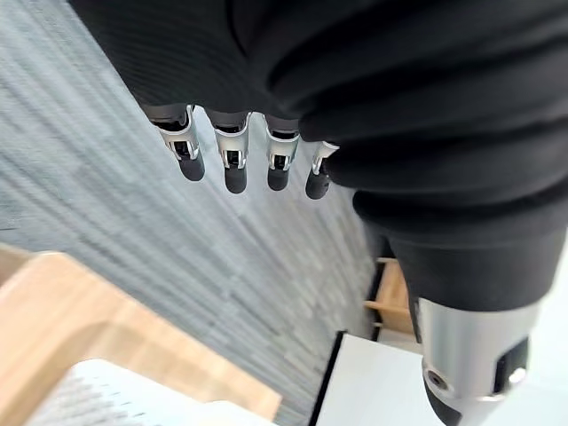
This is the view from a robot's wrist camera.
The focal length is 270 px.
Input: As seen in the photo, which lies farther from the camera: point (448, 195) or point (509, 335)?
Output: Point (509, 335)
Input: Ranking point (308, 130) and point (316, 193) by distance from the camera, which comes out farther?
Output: Point (316, 193)
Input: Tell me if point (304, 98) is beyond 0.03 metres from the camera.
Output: Yes
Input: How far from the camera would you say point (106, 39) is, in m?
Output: Approx. 0.071 metres
